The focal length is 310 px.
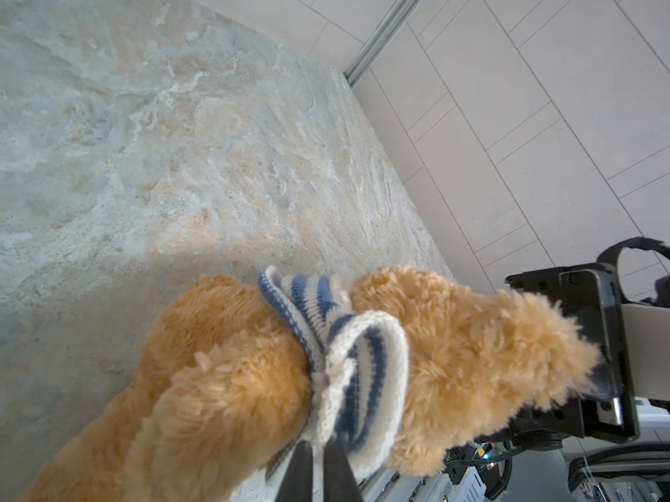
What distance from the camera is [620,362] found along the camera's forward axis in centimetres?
19.1

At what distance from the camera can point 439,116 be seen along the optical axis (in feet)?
2.565

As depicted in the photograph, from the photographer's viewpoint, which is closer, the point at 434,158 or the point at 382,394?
the point at 382,394

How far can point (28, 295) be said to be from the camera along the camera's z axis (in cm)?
20.9

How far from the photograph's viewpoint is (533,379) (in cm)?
12.4

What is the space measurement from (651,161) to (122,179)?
2.644ft

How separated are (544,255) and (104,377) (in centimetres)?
77.2

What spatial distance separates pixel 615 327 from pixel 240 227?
13.47 inches

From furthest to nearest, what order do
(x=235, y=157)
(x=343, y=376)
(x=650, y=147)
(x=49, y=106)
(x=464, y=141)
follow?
(x=464, y=141), (x=650, y=147), (x=235, y=157), (x=49, y=106), (x=343, y=376)

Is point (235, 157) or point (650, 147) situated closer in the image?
point (235, 157)

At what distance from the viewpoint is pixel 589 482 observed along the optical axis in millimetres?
658

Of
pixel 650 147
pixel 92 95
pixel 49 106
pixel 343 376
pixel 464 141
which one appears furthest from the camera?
pixel 464 141

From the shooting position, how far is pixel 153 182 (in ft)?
1.055

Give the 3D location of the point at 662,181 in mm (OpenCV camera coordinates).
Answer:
(554, -107, 572)

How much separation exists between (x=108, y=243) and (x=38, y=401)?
0.410 ft

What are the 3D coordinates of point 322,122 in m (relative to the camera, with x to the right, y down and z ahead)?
(-0.029, -0.240, 0.645)

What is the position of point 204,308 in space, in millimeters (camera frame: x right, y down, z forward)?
(-66, 27, 150)

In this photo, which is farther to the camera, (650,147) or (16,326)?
(650,147)

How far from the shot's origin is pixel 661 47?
56.6 cm

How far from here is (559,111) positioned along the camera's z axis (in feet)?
2.128

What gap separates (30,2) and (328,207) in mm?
402

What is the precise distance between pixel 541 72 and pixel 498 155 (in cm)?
15.0

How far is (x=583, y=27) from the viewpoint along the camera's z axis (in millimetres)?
620
